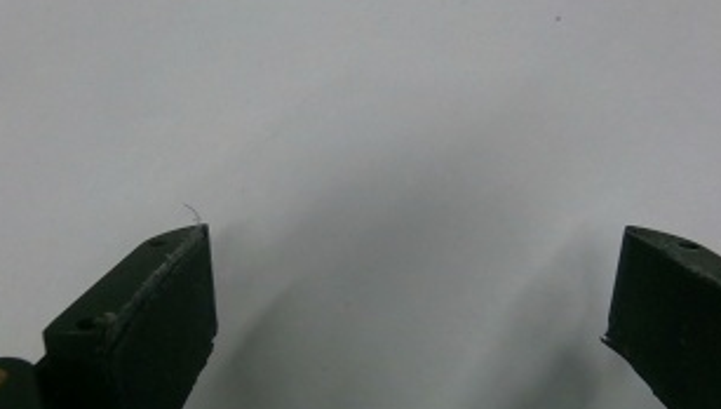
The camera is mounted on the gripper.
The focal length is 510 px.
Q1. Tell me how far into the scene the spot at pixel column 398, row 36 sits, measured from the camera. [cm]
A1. roughly 15.5 cm

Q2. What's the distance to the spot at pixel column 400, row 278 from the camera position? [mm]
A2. roughly 122 mm

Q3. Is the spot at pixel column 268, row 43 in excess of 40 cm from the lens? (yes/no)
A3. no

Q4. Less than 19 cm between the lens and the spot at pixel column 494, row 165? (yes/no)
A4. yes

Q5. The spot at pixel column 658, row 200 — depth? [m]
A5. roughly 0.127 m

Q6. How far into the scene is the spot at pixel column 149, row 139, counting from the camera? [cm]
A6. roughly 14.1 cm

